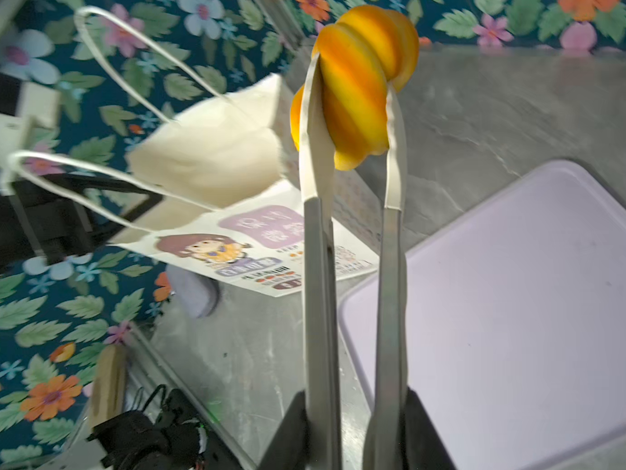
- the camera and the spot at column 126, row 360 less than 300mm apart?
- no
- Tell me how far into the scene the spot at column 576, row 258 sits, measured from the camera.
- around 319mm
- Does the gap between the lens and the spot at column 502, row 204 exceed 690mm?
- no
- What's the spatial distance between the spot at column 472, row 116 and the spot at column 576, row 258?
- around 243mm
